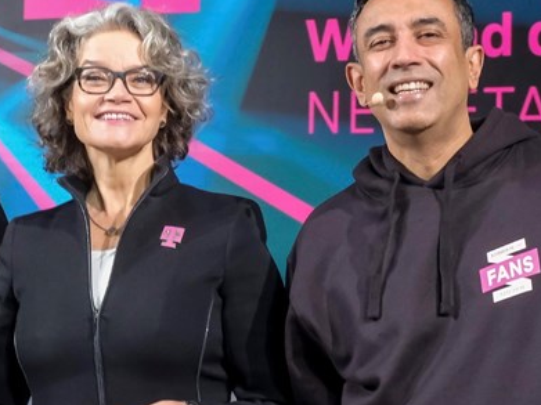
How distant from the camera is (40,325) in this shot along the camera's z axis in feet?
5.88

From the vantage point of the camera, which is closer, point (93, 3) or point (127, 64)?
point (127, 64)

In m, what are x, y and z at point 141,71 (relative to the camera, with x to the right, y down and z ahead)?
(-0.24, -0.25, 1.93)

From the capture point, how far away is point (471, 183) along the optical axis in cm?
176

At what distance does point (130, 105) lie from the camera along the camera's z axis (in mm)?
1906

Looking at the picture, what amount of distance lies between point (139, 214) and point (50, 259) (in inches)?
7.1

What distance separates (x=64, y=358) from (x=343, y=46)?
2319 mm

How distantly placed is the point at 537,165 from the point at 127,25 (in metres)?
0.78

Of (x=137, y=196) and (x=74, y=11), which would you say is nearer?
(x=137, y=196)

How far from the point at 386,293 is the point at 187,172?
2237 millimetres

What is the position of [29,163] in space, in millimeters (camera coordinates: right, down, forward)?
(-941, -153, 3981)

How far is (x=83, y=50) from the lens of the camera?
195 cm

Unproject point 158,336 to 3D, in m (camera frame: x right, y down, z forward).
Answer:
(-0.19, 0.23, 1.76)

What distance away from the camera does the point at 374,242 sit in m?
1.79

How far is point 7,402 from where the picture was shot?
6.20ft

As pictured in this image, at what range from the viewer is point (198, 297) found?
1807mm

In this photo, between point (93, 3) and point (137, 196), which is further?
point (93, 3)

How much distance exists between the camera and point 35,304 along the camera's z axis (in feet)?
5.97

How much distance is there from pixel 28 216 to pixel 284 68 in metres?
2.03

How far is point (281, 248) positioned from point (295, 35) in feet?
2.59

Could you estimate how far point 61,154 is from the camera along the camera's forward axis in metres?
2.07
